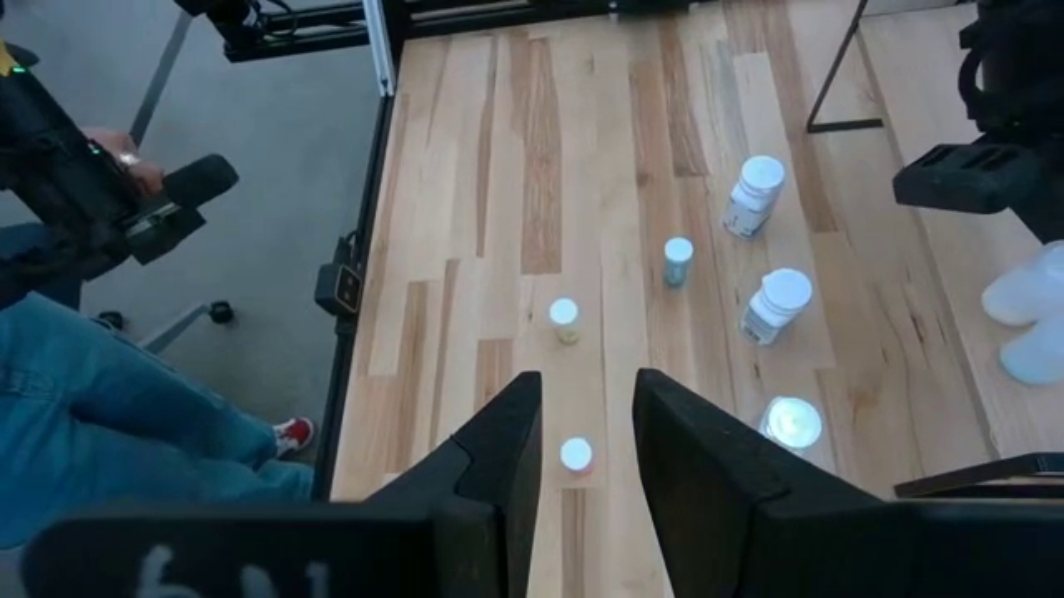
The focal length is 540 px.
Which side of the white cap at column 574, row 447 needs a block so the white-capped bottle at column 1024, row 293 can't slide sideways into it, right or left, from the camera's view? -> right
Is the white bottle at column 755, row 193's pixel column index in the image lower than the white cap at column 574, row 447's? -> no
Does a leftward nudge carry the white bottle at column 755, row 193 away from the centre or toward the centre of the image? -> toward the centre
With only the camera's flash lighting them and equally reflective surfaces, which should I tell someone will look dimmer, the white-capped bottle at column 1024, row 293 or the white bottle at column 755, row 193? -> the white bottle
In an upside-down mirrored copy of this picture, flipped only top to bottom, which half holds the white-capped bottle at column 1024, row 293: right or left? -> right
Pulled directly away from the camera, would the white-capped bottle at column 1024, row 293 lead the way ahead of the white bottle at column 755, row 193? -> no
